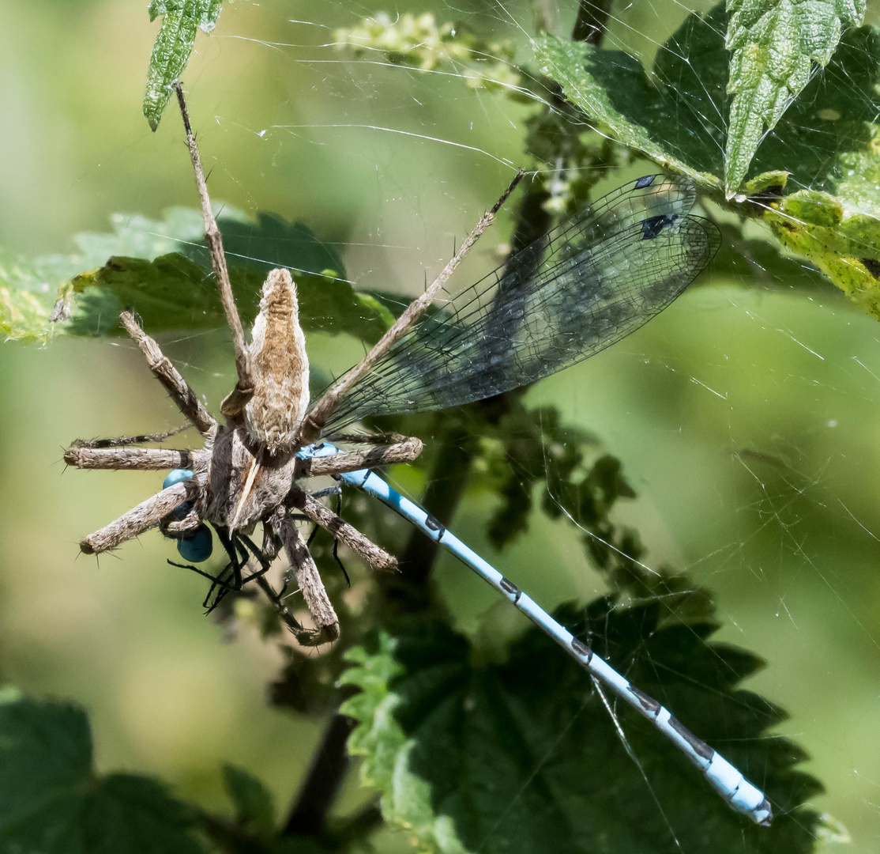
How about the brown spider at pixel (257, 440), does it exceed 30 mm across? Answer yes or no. No.
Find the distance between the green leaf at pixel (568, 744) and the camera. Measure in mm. 44 mm.
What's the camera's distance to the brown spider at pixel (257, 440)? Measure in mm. 43 mm.
